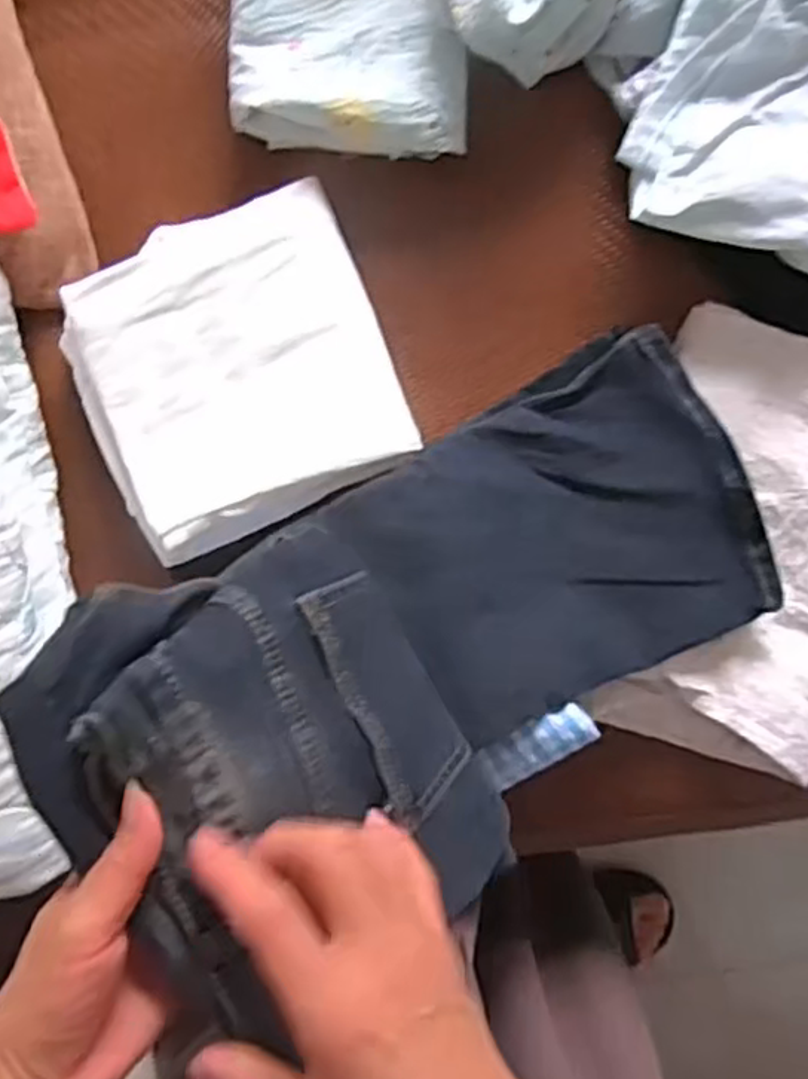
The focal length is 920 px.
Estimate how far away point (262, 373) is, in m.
0.663
